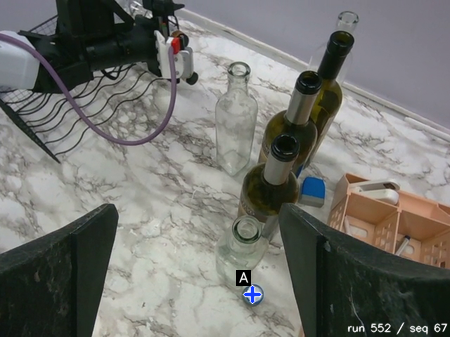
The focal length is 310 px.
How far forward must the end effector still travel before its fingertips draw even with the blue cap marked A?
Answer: Estimated 6.8 cm.
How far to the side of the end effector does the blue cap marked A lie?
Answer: Close to 6.9 cm to the right.
